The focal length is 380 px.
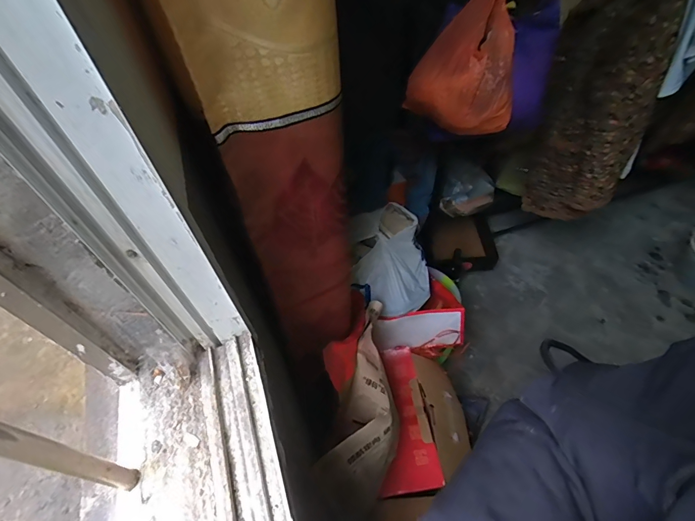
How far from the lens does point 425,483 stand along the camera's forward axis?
85.0 centimetres

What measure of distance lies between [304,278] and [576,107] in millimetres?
837

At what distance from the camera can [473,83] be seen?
28.77 inches

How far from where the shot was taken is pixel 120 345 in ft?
1.34

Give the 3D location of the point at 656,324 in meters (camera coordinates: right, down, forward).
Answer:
(1.247, 0.260, 1.546)

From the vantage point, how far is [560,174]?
3.673 ft

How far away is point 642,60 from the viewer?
2.887 ft

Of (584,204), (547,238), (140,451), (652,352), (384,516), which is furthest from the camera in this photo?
(547,238)

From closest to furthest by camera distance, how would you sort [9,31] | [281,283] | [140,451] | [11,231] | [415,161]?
[9,31], [11,231], [140,451], [281,283], [415,161]

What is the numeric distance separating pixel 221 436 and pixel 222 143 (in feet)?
0.98

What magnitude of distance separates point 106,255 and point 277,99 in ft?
0.68

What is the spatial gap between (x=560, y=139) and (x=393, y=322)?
0.67 m

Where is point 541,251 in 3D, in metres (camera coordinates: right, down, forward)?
(0.893, -0.041, 1.766)

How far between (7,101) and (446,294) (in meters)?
1.08

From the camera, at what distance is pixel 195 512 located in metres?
0.35

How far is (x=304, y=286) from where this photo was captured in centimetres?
62.4

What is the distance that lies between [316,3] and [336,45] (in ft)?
0.15

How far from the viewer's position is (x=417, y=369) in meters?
1.02

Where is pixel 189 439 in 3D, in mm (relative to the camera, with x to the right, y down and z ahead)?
(-163, 184, 394)

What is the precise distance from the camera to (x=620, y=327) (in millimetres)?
1553

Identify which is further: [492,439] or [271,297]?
[271,297]

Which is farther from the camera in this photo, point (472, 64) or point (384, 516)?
point (384, 516)

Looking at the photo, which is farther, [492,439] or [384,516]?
[384,516]
